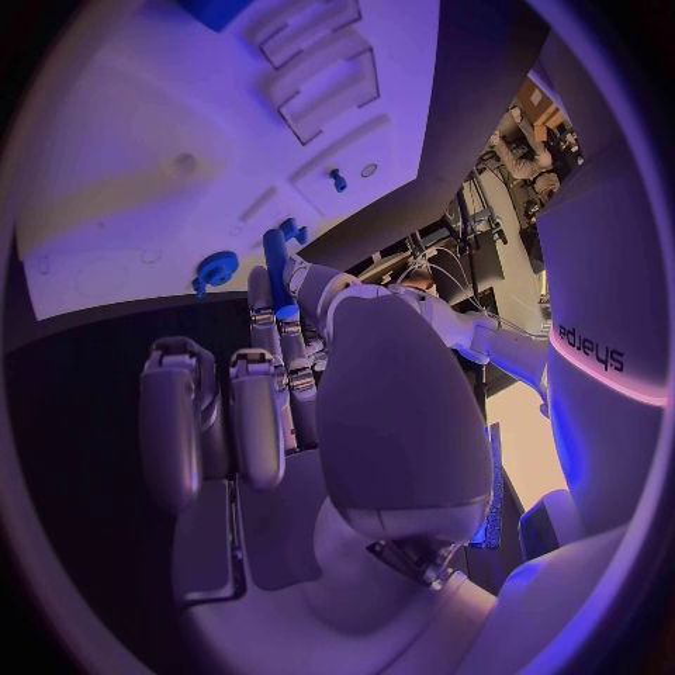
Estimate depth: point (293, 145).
0.130 meters.
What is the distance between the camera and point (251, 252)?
0.260 meters.
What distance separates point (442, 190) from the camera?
0.356 meters.
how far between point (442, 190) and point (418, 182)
0.130 meters.
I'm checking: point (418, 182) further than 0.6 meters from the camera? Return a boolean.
False
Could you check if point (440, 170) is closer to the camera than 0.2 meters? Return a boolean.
False
